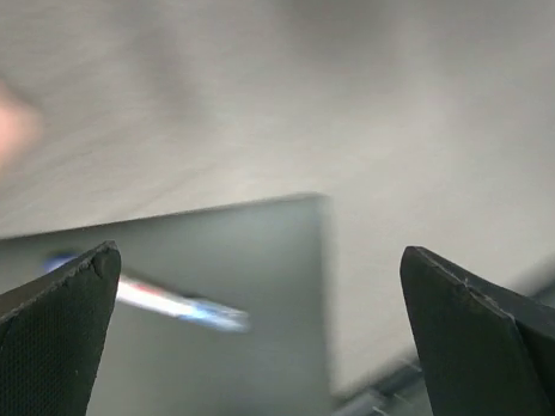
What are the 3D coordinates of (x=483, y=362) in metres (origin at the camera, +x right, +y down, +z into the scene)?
(0.042, 0.031, 0.096)

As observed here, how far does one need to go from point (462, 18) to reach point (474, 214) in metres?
0.152

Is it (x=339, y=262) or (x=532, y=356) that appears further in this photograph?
(x=339, y=262)

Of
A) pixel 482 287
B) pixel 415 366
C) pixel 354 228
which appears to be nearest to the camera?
pixel 482 287

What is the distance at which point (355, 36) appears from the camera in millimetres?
314

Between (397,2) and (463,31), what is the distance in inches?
2.23

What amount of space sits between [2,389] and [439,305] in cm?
9.6

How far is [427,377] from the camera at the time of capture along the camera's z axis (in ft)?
0.420

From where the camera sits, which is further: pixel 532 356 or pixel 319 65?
pixel 319 65

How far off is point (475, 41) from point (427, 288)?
27.6 centimetres

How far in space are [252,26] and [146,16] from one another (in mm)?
66

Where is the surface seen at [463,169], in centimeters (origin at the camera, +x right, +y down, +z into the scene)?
(14.5, -3.1, 36.6)

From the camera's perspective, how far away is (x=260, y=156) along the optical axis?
322mm

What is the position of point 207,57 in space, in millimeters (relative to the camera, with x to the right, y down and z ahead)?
(-44, -95, 294)

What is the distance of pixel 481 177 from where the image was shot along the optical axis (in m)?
0.373

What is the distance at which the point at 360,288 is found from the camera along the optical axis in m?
0.374

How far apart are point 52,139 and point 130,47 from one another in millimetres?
74

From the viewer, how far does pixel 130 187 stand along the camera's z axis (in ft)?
1.002

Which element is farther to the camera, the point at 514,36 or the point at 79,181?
the point at 514,36

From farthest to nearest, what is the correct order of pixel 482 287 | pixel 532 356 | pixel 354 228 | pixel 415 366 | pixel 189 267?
pixel 415 366, pixel 354 228, pixel 189 267, pixel 482 287, pixel 532 356

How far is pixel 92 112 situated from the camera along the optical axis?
286 millimetres

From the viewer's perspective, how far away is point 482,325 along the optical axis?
96 mm

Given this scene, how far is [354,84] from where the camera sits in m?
0.324
